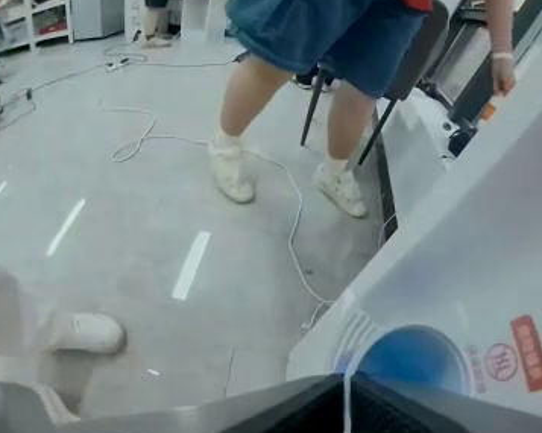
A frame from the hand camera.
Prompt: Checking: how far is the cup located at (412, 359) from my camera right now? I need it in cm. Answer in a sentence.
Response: Measured from the camera, the cup located at (412, 359) is 9.1 centimeters away.

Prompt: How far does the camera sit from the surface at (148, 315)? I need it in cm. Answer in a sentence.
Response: The camera is separated from the surface at (148, 315) by 59.5 centimeters.

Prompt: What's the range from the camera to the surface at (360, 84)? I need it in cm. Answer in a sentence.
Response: The camera is separated from the surface at (360, 84) by 63.0 centimeters.

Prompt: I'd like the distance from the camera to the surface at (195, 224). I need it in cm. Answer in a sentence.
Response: In this image, the depth of the surface at (195, 224) is roughly 81.4 centimeters.

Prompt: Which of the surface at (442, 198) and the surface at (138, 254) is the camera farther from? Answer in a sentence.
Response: As for the surface at (442, 198) and the surface at (138, 254), the farther away is the surface at (138, 254).

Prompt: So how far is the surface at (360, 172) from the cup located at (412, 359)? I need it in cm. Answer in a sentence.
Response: A string stretched from the surface at (360, 172) to the cup located at (412, 359) would measure 118.2 centimeters.

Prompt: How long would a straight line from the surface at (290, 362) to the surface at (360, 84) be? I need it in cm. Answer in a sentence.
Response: The actual distance between the surface at (290, 362) and the surface at (360, 84) is close to 79.6 centimeters.

